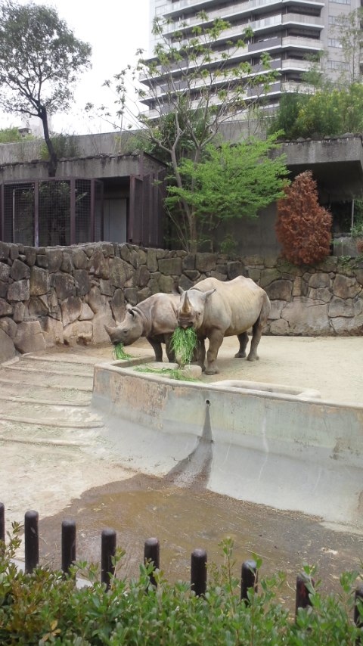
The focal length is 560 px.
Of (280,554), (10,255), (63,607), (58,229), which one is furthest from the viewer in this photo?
(58,229)

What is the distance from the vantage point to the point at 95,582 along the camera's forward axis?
6.62 feet

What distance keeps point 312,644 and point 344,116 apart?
1683 centimetres

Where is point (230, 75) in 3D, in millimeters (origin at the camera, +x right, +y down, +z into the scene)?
(1514, -7686, 17406)

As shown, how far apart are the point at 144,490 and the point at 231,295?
4.10 metres

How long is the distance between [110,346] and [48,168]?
7430mm

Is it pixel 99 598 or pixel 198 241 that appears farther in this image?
pixel 198 241

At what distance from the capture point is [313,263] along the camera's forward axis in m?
14.1

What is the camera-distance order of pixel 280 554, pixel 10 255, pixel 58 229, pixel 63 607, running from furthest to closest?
pixel 58 229, pixel 10 255, pixel 280 554, pixel 63 607

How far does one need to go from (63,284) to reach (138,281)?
2.64m

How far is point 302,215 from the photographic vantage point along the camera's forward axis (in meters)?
14.0

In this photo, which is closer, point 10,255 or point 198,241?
point 10,255

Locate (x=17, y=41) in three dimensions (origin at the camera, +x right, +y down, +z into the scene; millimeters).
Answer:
(-4917, -8421, 16766)

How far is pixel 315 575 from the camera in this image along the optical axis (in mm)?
3439

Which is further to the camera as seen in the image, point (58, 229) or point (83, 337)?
point (58, 229)

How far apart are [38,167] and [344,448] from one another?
1435 centimetres

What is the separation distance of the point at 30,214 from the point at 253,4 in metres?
50.8

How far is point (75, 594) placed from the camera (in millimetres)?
2018

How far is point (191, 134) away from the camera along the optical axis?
15.6 m

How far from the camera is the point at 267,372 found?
8.02 m

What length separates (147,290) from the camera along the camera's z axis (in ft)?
44.4

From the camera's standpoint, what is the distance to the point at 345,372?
798cm

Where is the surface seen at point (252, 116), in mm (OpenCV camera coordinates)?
(2183, -6384, 17312)
